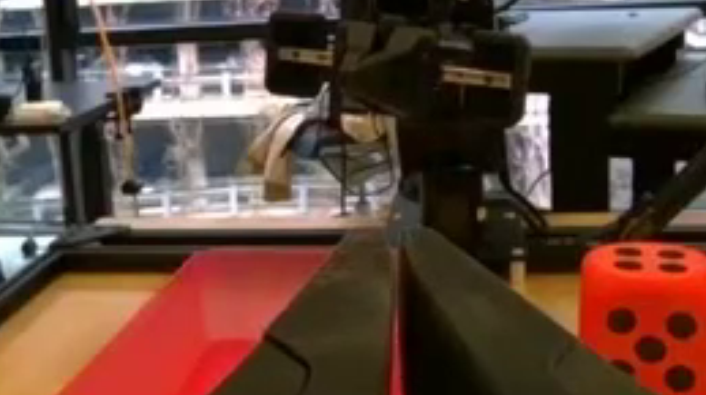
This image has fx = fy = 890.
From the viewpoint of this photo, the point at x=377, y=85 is 50 centimetres away.
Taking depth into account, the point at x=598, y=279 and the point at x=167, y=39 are 230 centimetres apart.
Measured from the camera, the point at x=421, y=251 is 10 centimetres away.
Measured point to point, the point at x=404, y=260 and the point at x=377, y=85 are 41 centimetres apart.
